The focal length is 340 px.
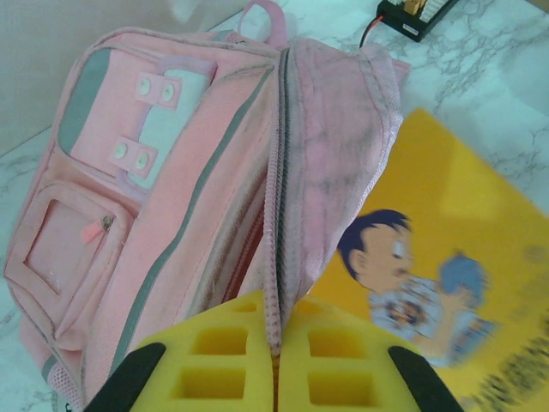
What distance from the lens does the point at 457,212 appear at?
0.198 meters

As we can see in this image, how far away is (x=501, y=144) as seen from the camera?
1.177ft

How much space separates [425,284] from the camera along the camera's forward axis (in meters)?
0.201

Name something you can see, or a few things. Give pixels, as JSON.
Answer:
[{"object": "backpack", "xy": [164, 233]}]

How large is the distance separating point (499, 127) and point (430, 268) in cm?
25.5

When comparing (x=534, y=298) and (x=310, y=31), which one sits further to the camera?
(x=310, y=31)

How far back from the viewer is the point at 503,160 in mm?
354

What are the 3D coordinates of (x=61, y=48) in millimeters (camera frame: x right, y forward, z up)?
(-246, 386, 181)

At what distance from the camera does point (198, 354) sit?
0.215 ft

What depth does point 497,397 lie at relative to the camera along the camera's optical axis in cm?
17.6

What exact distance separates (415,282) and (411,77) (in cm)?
28.7

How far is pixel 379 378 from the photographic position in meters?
0.055

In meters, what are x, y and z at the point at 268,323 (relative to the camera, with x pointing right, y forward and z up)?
(-0.001, 0.070, -0.025)

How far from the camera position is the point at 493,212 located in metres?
0.189

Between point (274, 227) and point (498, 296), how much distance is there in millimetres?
170

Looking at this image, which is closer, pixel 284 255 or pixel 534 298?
pixel 284 255

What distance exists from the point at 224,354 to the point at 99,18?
43.3cm

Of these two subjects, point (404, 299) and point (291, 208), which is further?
point (404, 299)
